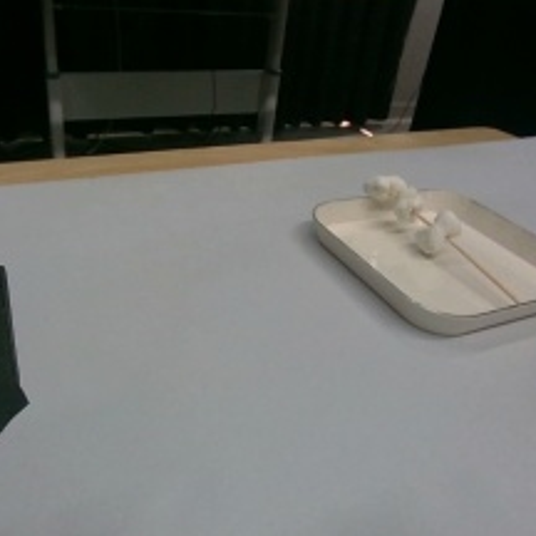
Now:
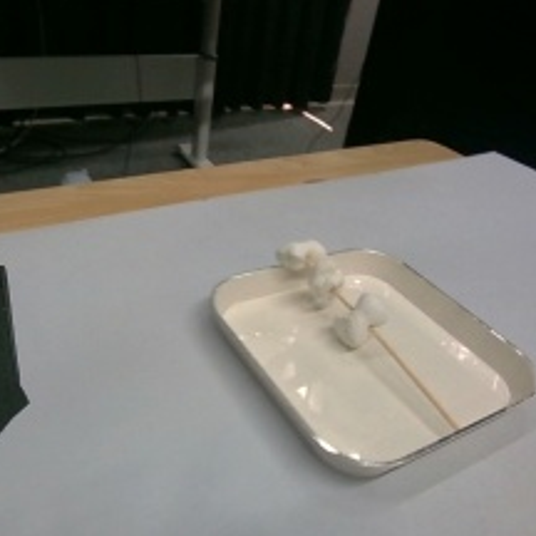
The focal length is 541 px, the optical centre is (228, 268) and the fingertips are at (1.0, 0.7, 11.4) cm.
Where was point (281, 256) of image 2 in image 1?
[368, 188]
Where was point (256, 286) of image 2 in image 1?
[347, 212]
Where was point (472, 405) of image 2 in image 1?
out of view
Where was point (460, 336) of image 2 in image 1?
[526, 253]
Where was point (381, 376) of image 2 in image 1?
[457, 276]
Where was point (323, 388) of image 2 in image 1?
[409, 280]
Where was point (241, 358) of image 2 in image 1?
[340, 256]
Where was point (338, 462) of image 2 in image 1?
[427, 320]
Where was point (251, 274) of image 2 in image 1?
[343, 202]
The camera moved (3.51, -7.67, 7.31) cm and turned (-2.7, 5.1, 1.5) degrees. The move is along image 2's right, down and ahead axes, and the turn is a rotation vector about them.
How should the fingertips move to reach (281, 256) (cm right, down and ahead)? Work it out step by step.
Same point in image 1: (368, 188)
Lens distortion: small
With the camera's turn undone = (368, 188) rotated by (2.7, -5.1, -1.5) degrees = (316, 160)
Parallax in y = 160 - 256 = -96 px
Pixels from centre = 160 - 268 = -108 px
Depth = (focal length * move down - pixels from centre * move ahead) / parallax = (541 * (-7.67) - (-108) * 7.31) / (-96) = (-4149.47 - (-789.48)) / (-96) = -3359.99 / (-96) = 35.0 cm
Right of the camera = (x - centre x) * depth / focal length = (281 - 228) * 35.0 / 541 = 3.4 cm
Down from the camera = (y - centre y) * depth / focal length = (256 - 268) * 35.0 / 541 = -0.8 cm
Offset = (right, down, depth) - fingertips = (3.4, -0.8, 35.0) - (1.0, 0.7, 11.4) = (2.4, -1.5, 23.6) cm
Between the fingers? no
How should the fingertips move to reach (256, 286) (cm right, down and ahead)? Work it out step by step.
Same point in image 1: (347, 212)
Lens distortion: small
With the camera's turn undone = (347, 212) rotated by (2.7, -5.1, -1.5) degrees = (296, 185)
Parallax in y = 185 - 286 = -101 px
Pixels from centre = 185 - 268 = -83 px
Depth = (focal length * move down - pixels from centre * move ahead) / parallax = (541 * (-7.67) - (-83) * 7.31) / (-101) = (-4149.47 - (-606.73)) / (-101) = -3542.74 / (-101) = 35.1 cm
Right of the camera = (x - centre x) * depth / focal length = (256 - 228) * 35.1 / 541 = 1.8 cm
Down from the camera = (y - centre y) * depth / focal length = (286 - 268) * 35.1 / 541 = 1.2 cm
Offset = (right, down, depth) - fingertips = (1.8, 1.2, 35.1) - (1.0, 0.7, 11.4) = (0.8, 0.5, 23.7) cm
Between the fingers? no
